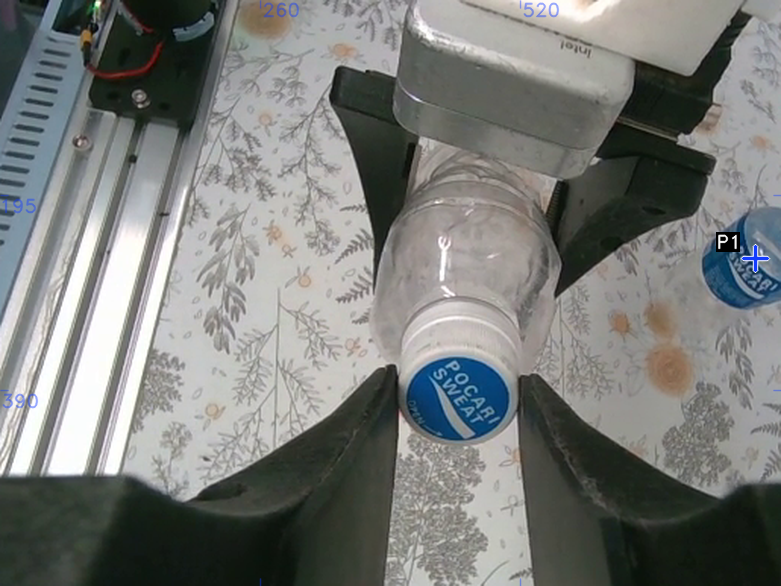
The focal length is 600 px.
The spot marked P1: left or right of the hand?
right
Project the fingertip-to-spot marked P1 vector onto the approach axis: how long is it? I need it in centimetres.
approximately 19.3 cm
